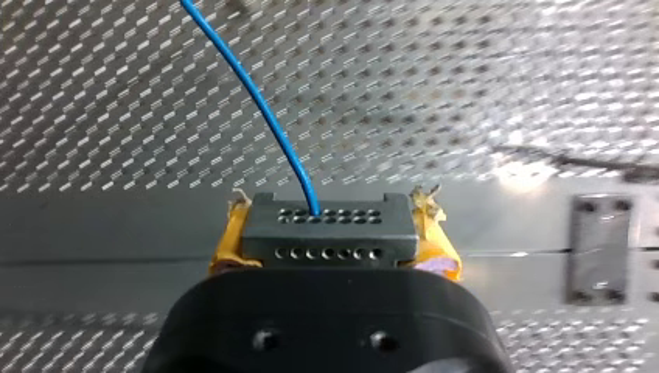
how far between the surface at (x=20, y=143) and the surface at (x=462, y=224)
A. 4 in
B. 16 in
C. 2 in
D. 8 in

B

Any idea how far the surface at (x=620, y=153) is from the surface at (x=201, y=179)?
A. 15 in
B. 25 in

A

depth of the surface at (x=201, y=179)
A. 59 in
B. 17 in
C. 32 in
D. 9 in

B

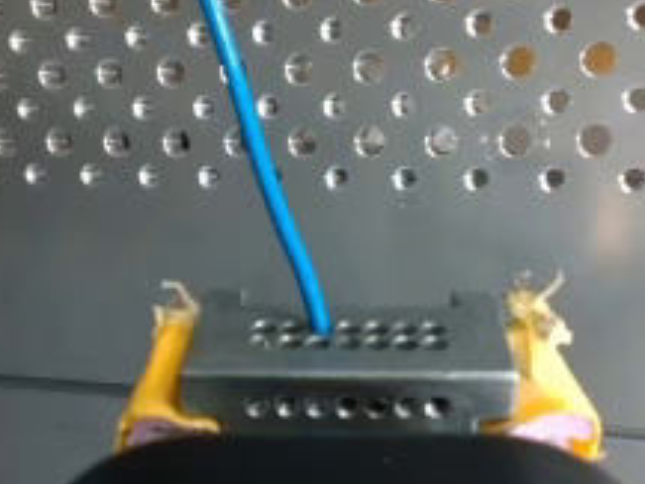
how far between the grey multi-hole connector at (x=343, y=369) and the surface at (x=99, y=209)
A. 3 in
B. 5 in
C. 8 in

C

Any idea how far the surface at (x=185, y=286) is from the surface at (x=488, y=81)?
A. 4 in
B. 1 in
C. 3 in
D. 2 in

A

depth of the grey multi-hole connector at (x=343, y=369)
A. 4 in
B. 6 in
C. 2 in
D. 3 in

A

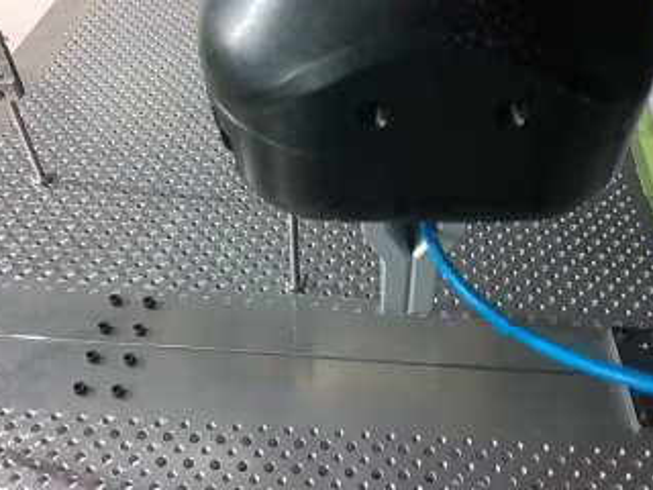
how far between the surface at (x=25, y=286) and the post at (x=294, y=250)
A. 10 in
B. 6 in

A

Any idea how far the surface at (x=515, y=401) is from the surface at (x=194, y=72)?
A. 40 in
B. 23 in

B

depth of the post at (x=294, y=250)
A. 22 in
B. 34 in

A

